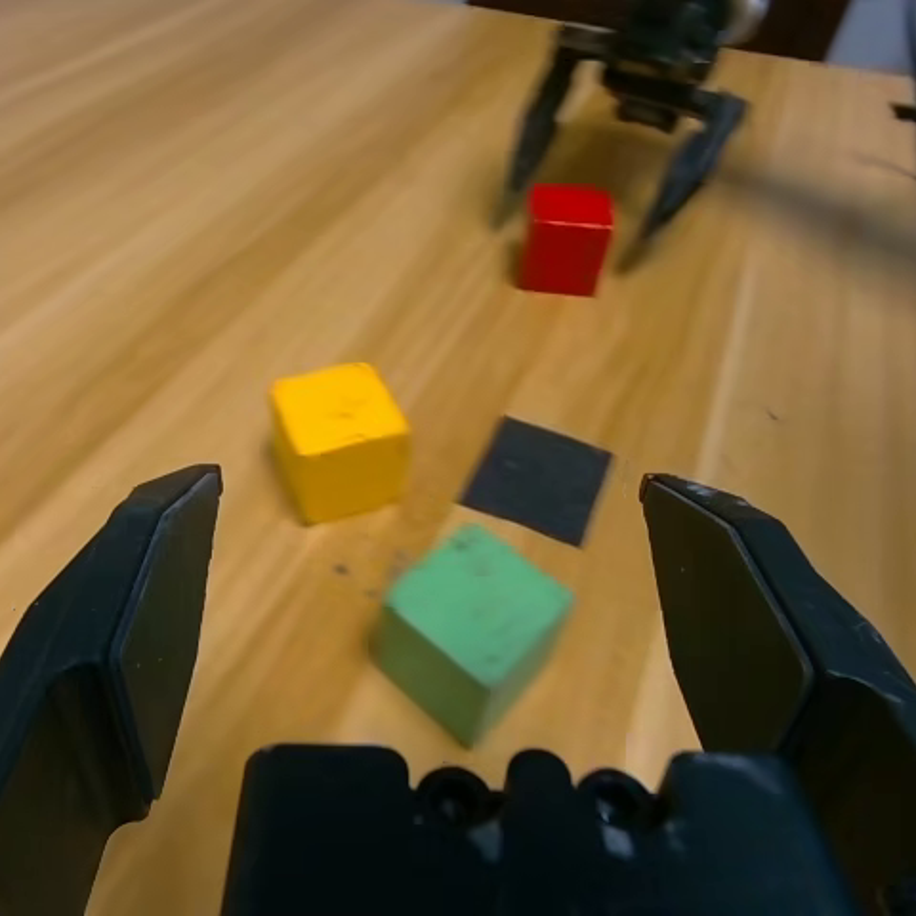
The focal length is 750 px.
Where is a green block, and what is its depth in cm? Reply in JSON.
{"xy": [472, 619], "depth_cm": 20.6}
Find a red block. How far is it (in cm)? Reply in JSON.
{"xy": [569, 228], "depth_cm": 35.8}
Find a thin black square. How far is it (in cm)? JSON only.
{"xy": [537, 478], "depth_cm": 29.6}
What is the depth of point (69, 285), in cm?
37.9
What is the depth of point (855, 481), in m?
0.30
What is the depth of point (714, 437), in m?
0.32
